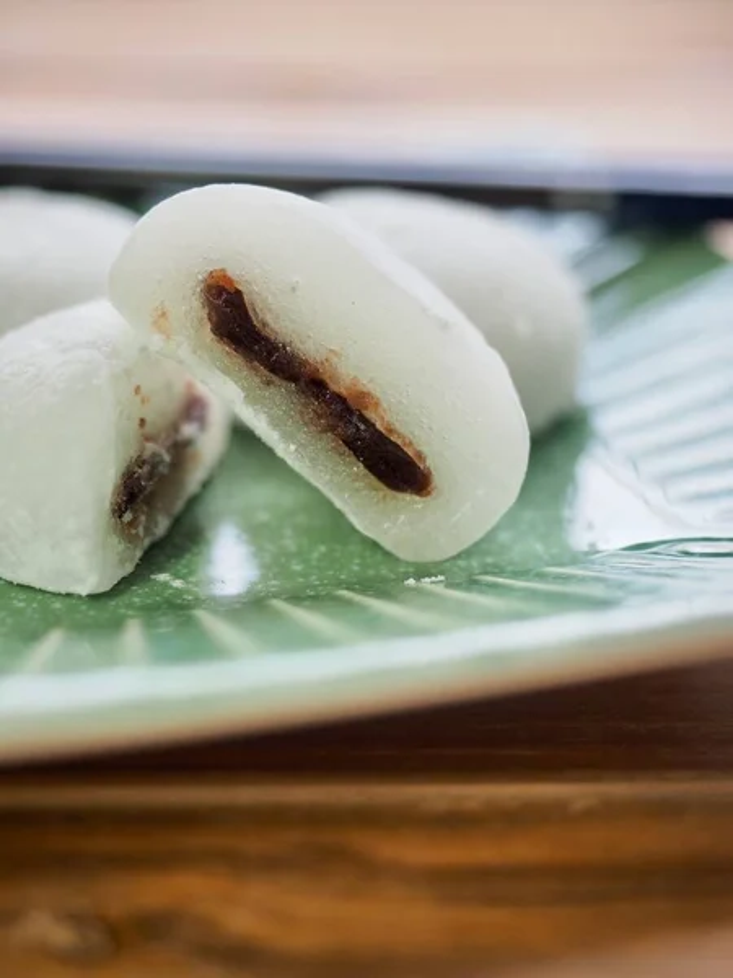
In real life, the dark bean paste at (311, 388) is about 3.2 centimeters long.
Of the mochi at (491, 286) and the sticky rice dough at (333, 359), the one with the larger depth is the mochi.
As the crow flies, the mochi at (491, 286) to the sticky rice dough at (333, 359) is 4.6 centimeters.
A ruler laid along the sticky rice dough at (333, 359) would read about 4.9 centimeters.
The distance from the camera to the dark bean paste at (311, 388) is 17.9 centimeters.
